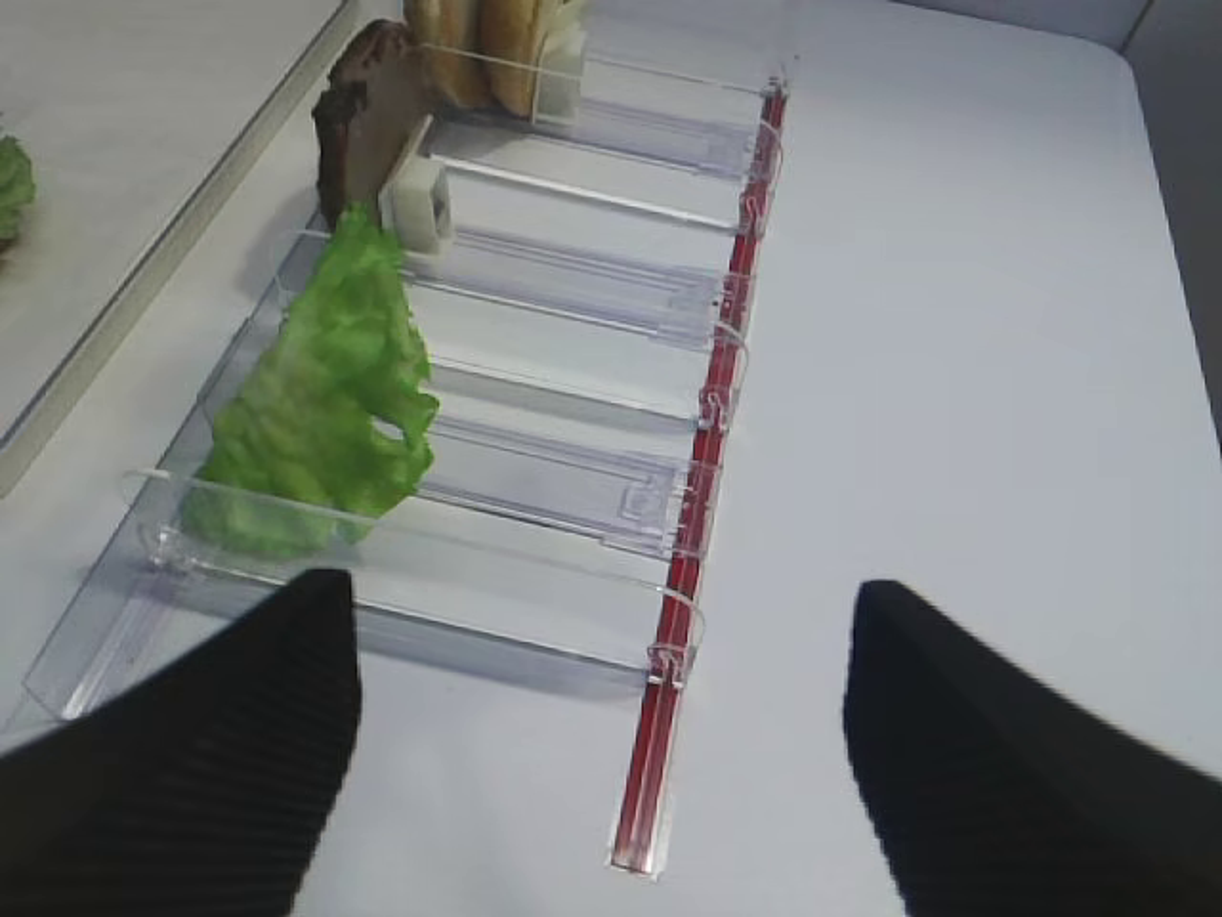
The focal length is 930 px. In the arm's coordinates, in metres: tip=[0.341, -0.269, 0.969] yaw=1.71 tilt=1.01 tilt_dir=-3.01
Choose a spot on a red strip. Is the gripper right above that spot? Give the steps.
Red strip: pixel (659, 705)
Spot straight below the gripper: (594, 882)
Error right in the image ~ 0.019 m
Error up in the image ~ 0.051 m
Image right, in the arm's axes = (cos(yaw), sin(yaw)) = (cos(1.71), sin(1.71)) = (-0.139, 0.990)
Image up, in the arm's axes = (-sin(yaw), cos(yaw)) = (-0.990, -0.139)
Move = error right * image right + error up * image up = 0.019 * (-0.139, 0.990) + 0.051 * (-0.990, -0.139) = (-0.053, 0.012) m
New position = tip + move = (0.341, -0.269) + (-0.053, 0.012) = (0.288, -0.257) m
Distance to move = sqrt((-0.053)**2 + 0.012**2) = 0.054 m
Lined up (within 0.02 m)? 0.054 >= 0.02, so no
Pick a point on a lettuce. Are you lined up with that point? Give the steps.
Lettuce: pixel (329, 419)
Spot straight below the gripper: (594, 882)
Error right in the image ~ -0.083 m
Error up in the image ~ 0.117 m
Image right, in the arm's axes = (cos(yaw), sin(yaw)) = (cos(1.71), sin(1.71)) = (-0.139, 0.990)
Image up, in the arm's axes = (-sin(yaw), cos(yaw)) = (-0.990, -0.139)
Move = error right * image right + error up * image up = -0.083 * (-0.139, 0.990) + 0.117 * (-0.990, -0.139) = (-0.104, -0.098) m
New position = tip + move = (0.341, -0.269) + (-0.104, -0.098) = (0.237, -0.367) m
Distance to move = sqrt((-0.104)**2 + (-0.098)**2) = 0.143 m
Lined up (within 0.02 m)? 0.143 >= 0.02, so no
